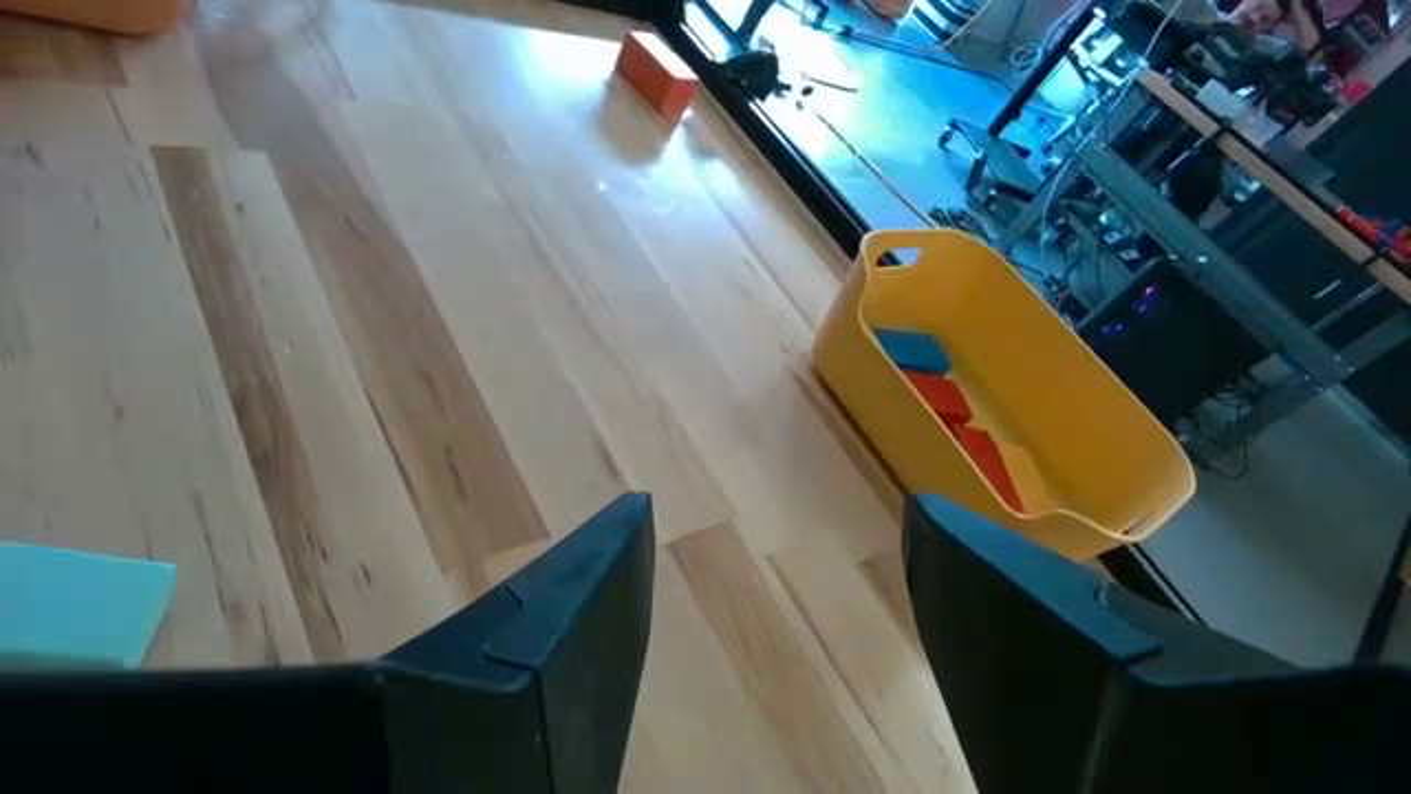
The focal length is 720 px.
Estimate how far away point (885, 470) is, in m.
0.399
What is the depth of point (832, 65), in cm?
355.7
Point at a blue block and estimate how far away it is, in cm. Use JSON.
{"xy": [913, 349], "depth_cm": 46.3}
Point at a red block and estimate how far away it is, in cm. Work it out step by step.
Position in the image: (653, 69)
Opposite edges: (623, 39), (687, 103)
Span in the image = √((687 − 623)² + (103 − 39)²) = 91 px
Physical span ≈ 7.0 cm
Depth = focal length × physical span / span in the image = 720 × 7.0 / 91 = 55.4 cm
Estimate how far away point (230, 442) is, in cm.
24.2
